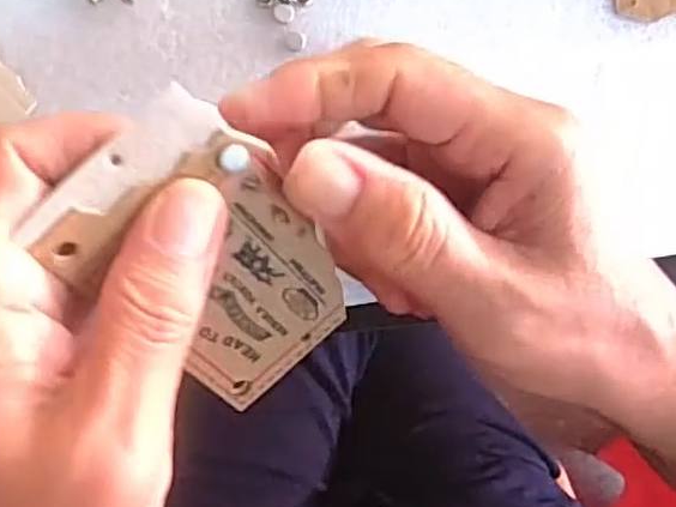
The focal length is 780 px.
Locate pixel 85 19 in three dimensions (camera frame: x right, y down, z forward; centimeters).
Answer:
(-8.5, -7.8, 25.7)

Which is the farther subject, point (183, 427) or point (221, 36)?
point (183, 427)

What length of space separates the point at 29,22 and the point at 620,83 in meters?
0.207

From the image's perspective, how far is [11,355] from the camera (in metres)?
0.164

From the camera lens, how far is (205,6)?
10.34 inches

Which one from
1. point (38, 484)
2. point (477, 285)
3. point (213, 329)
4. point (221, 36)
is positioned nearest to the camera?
point (38, 484)

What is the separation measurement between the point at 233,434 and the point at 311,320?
0.205 metres

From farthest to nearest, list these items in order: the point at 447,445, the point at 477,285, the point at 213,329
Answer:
1. the point at 447,445
2. the point at 213,329
3. the point at 477,285

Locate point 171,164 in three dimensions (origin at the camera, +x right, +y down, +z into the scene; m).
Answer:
(-0.039, -0.021, 0.180)

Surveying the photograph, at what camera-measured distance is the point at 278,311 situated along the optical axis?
0.696ft

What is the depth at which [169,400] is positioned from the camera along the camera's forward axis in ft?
0.576

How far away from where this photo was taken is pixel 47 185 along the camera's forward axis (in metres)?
0.173

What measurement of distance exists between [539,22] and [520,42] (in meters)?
0.010

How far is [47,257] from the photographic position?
6.98 inches

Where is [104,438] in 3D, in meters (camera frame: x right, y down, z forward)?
(-0.048, 0.038, 0.161)

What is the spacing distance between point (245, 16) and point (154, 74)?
0.037 metres

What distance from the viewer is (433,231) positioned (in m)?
0.180

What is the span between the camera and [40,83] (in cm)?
25.5

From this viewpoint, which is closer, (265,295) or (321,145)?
(321,145)

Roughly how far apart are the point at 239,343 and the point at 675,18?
0.650ft

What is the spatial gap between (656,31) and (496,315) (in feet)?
0.515

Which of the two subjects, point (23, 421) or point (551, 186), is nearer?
point (23, 421)

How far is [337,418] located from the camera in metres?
0.447
